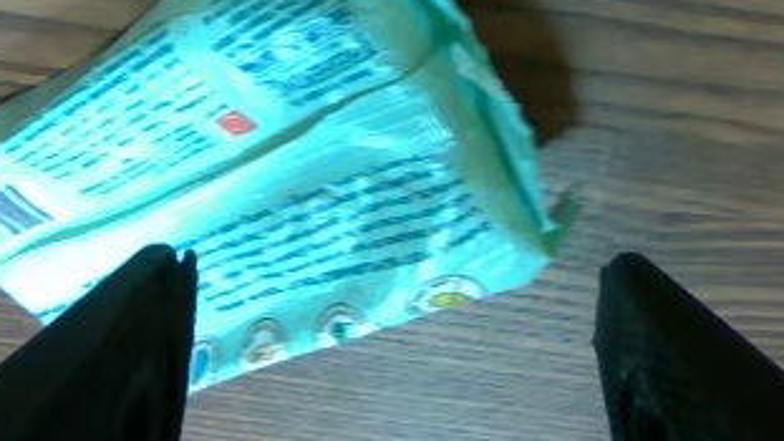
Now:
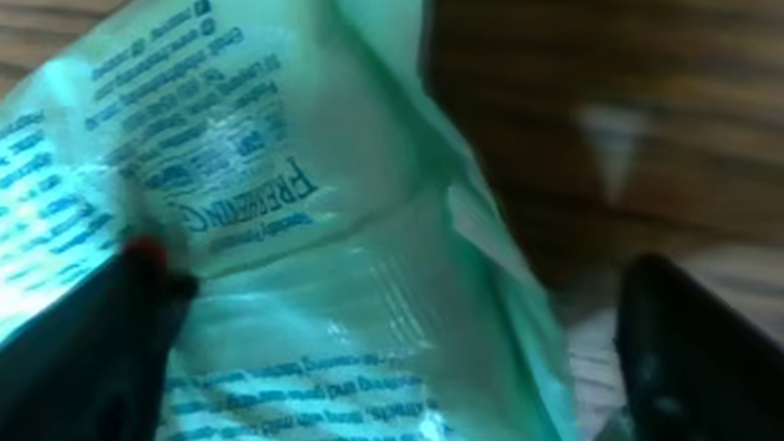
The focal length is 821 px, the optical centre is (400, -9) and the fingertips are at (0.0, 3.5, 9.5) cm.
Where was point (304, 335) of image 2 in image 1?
[368, 150]
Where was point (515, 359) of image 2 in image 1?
[500, 152]
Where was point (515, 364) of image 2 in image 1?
[500, 156]
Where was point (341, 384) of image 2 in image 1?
[396, 179]
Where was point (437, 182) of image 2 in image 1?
[446, 42]
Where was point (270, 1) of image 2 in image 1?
out of view
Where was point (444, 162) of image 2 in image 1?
[449, 29]
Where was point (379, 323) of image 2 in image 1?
[419, 135]
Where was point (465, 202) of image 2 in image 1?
[465, 54]
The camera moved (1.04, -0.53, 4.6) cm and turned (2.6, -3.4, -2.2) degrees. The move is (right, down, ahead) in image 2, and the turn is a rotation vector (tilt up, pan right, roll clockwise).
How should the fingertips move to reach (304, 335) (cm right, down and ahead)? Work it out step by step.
In image 1: (368, 150)
Lens distortion: small
Without the rotation = (368, 150) rotated by (-2.6, 3.4, 2.2) degrees = (410, 188)
Parallax in y = 188 - 335 = -147 px
Pixels from centre = 188 - (-9) = 197 px
Depth = (focal length × move down - pixels from centre × move ahead) / parallax = (821 × (-0.53) - 197 × 4.6) / (-147) = (-435.13 - 906.2) / (-147) = -1341.33 / (-147) = 9.1 cm
Right of the camera = (x - centre x) × depth / focal length = (304 - 400) × 9.1 / 821 = -1.1 cm
Down from the camera = (y - centre y) × depth / focal length = (335 - (-9)) × 9.1 / 821 = 3.8 cm
Offset = (right, down, depth) - fingertips = (-1.1, 3.8, 9.1) - (0.0, 3.5, 9.5) = (-1.1, 0.3, -0.4) cm
Between the fingers? yes
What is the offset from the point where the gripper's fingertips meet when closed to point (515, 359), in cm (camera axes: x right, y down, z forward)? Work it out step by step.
In image 1: (500, 152)
Lens distortion: small
Without the rotation = (500, 152) rotated by (-2.6, 3.4, 2.2) degrees = (544, 197)
Parallax in y = 197 - 359 = -162 px
Pixels from centre = 197 - (-9) = 206 px
Depth = (focal length × move down - pixels from centre × move ahead) / parallax = (821 × (-0.53) - 206 × 4.6) / (-162) = (-435.13 - 947.6) / (-162) = -1382.73 / (-162) = 8.5 cm
Right of the camera = (x - centre x) × depth / focal length = (515 - 400) × 8.5 / 821 = 1.2 cm
Down from the camera = (y - centre y) × depth / focal length = (359 - (-9)) × 8.5 / 821 = 3.8 cm
Offset = (right, down, depth) - fingertips = (1.2, 3.8, 8.5) - (0.0, 3.5, 9.5) = (1.2, 0.3, -1.0) cm
Between the fingers? yes
